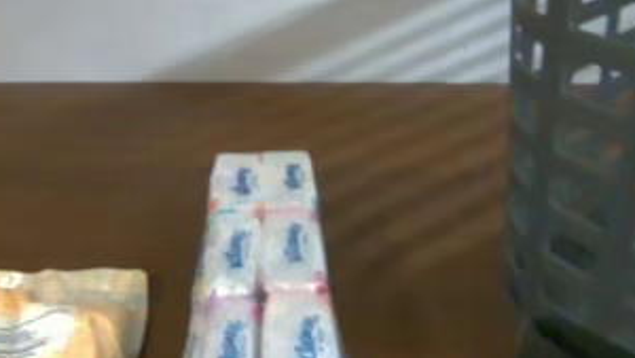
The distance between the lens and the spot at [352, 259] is 422 millimeters.
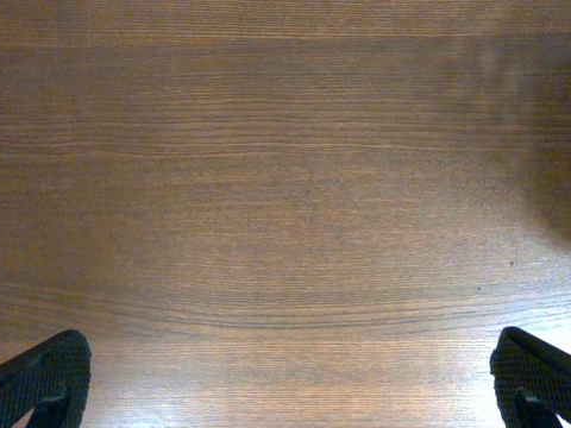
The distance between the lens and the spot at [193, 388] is 371 millimeters.
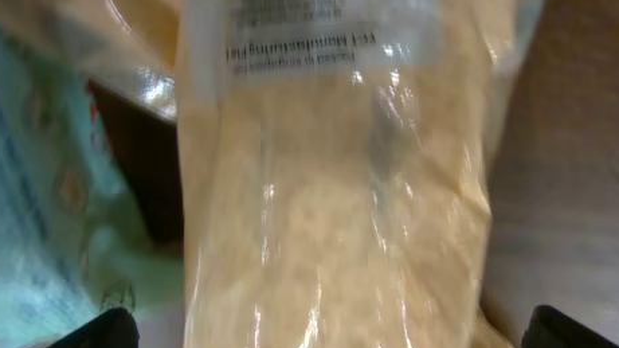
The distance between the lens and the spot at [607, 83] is 117 millimeters.
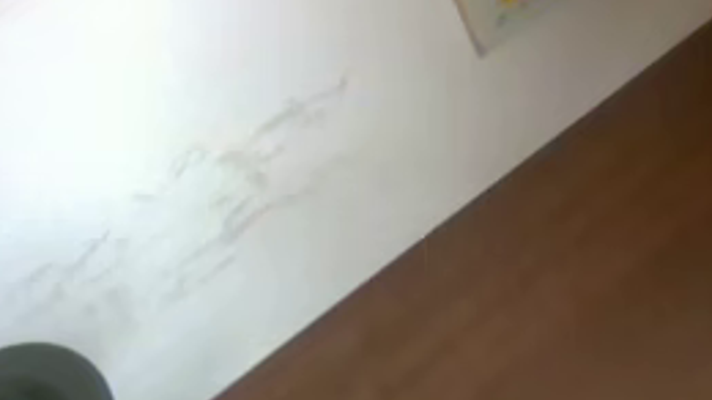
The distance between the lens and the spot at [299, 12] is 585 millimeters.
